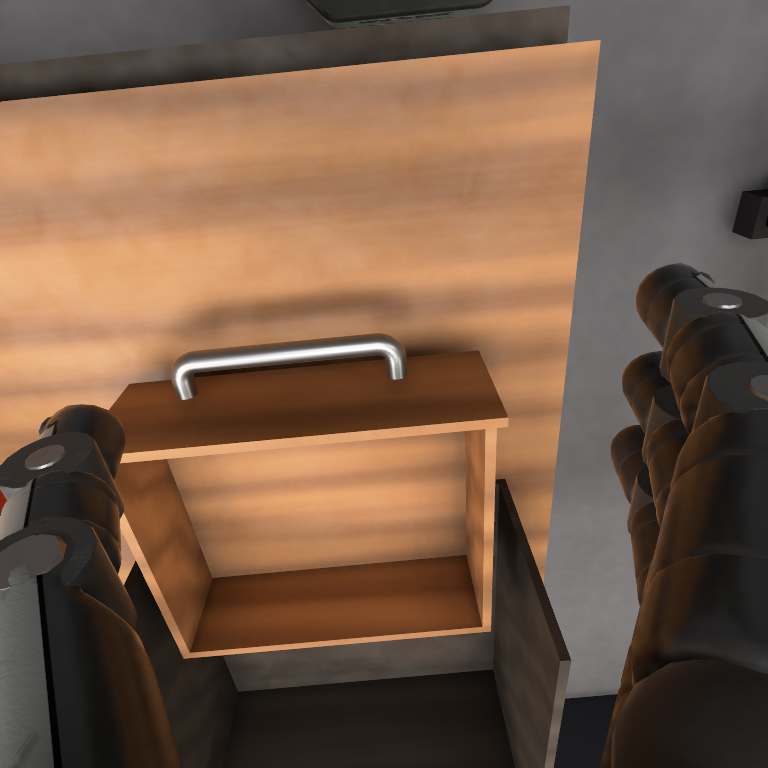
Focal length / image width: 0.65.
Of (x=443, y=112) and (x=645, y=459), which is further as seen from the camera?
(x=443, y=112)

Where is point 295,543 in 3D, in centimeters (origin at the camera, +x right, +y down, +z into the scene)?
(-6.9, 12.5, 40.1)

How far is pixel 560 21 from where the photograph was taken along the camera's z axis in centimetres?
29.9

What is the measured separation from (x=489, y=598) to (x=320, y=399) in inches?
7.07

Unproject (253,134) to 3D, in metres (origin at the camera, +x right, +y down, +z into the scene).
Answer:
(-0.071, -0.136, 0.279)

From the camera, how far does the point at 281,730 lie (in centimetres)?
50.0

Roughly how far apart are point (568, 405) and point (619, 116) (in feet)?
2.091

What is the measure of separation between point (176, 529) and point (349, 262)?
22.1cm

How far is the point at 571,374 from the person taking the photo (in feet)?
4.017

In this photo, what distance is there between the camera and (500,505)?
40.8 cm

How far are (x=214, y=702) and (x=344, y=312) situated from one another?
15.38 inches

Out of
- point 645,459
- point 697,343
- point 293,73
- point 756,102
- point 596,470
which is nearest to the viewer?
point 697,343

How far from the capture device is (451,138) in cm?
28.3

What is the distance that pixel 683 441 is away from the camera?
99mm

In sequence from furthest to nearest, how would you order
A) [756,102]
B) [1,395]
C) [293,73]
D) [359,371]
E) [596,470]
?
[596,470] → [756,102] → [1,395] → [359,371] → [293,73]

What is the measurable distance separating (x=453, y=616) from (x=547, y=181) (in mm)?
298

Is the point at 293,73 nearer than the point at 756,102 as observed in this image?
Yes

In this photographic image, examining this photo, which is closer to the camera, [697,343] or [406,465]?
[697,343]

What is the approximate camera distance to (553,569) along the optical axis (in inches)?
61.99

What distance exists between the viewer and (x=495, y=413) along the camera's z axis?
0.269 m

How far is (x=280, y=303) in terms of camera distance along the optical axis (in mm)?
328

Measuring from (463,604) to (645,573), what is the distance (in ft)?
0.974

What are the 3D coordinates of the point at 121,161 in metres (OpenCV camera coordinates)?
(-0.145, -0.123, 0.283)
